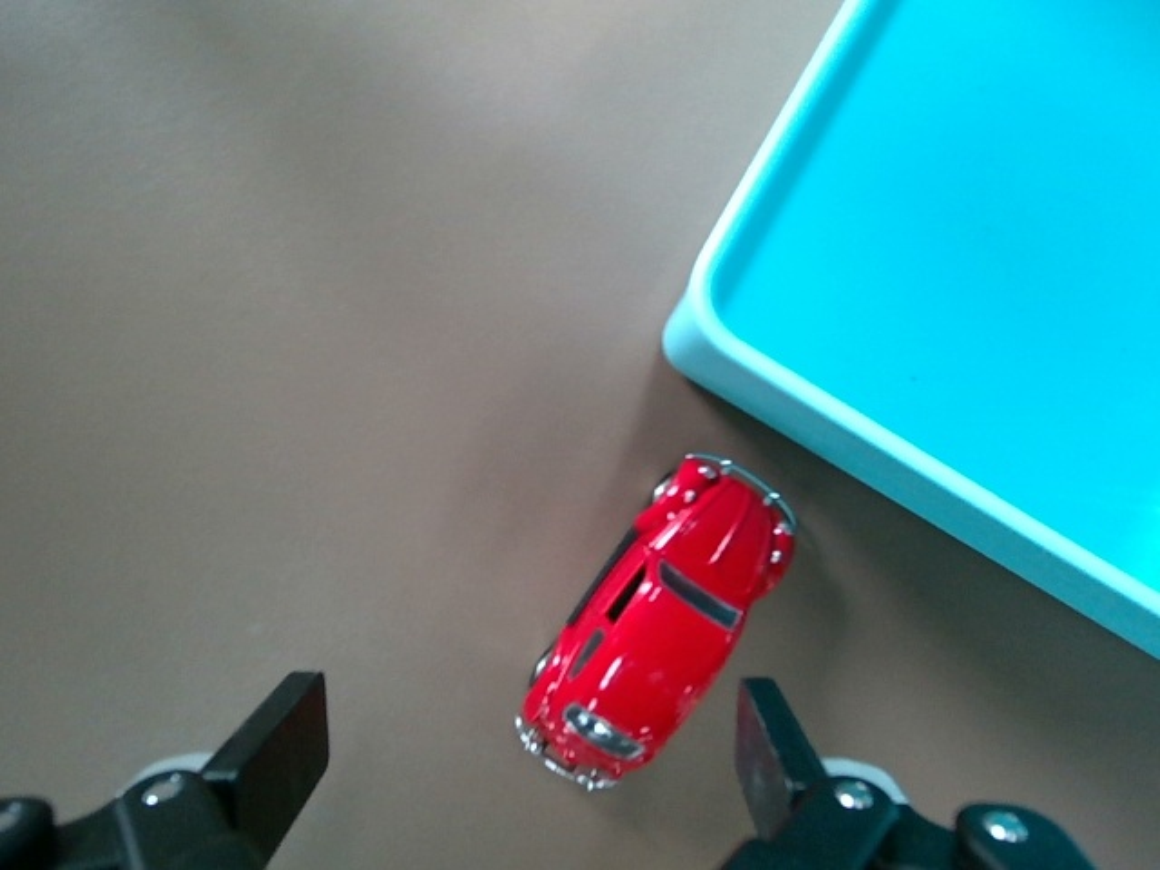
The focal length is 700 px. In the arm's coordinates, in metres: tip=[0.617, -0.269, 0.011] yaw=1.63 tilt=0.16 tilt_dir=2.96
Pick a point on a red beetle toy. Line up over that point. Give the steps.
Red beetle toy: at (646, 642)
Where the gripper would land: (538, 693)
Offset right in the picture: about 0.023 m
Offset up in the picture: about 0.016 m
Picture right, in the arm's axes = (cos(yaw), sin(yaw)) = (cos(1.63), sin(1.63)) = (-0.059, 0.998)
Picture up, in the arm's axes = (-sin(yaw), cos(yaw)) = (-0.998, -0.059)
Move = offset right * picture right + offset up * picture up = 0.023 * (-0.059, 0.998) + 0.016 * (-0.998, -0.059) = (-0.017, 0.022) m
New position = tip + move = (0.617, -0.269) + (-0.017, 0.022) = (0.600, -0.247) m
Length of the move = sqrt((-0.017)^2 + 0.022^2) = 0.028 m
Already lined up (within 0.02 m)? 0.028 >= 0.02, so no
